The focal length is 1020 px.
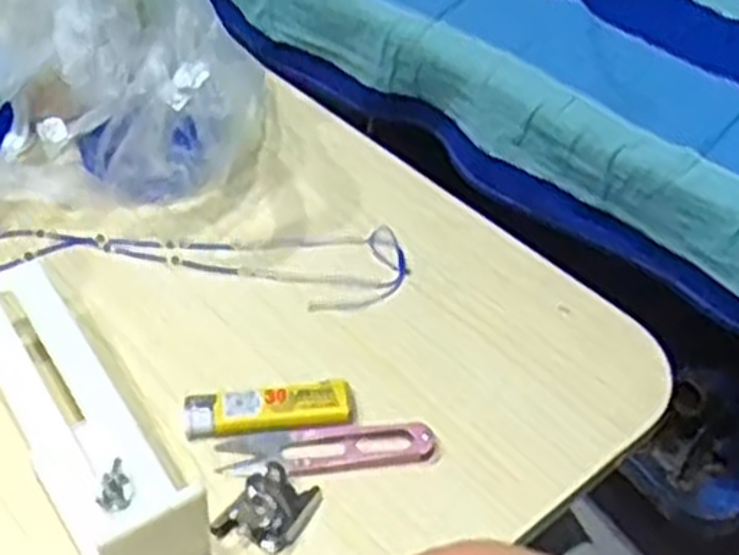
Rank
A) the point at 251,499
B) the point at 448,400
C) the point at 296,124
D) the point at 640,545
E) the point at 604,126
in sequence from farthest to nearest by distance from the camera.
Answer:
the point at 640,545
the point at 604,126
the point at 296,124
the point at 448,400
the point at 251,499

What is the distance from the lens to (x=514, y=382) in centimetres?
52.5

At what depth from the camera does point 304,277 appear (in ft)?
1.884

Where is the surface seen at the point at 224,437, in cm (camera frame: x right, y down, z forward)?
(-7.0, 7.7, 49.1)

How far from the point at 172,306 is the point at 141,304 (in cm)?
1.7

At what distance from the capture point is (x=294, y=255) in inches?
23.11

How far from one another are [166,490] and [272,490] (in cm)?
4.8

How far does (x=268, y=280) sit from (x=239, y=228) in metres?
0.048

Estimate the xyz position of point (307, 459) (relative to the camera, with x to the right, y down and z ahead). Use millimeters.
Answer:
(-30, 86, 486)

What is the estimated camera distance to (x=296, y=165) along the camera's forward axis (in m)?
0.644

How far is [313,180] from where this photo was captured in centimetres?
63.3

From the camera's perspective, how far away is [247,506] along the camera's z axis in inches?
18.07

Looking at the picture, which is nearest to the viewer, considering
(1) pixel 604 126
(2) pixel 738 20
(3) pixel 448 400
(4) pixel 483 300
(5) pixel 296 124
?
(3) pixel 448 400

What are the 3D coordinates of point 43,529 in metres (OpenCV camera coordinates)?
(-0.146, 0.113, 0.450)

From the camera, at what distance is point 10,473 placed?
0.468 metres

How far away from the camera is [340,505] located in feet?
1.541

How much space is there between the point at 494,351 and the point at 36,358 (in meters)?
0.234

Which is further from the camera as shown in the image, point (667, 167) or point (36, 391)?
point (667, 167)

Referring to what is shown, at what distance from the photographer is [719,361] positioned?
86.5 centimetres

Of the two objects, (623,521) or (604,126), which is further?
(623,521)

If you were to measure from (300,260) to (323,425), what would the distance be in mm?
121

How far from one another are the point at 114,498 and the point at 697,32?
603 mm

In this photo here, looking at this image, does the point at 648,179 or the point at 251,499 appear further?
the point at 648,179
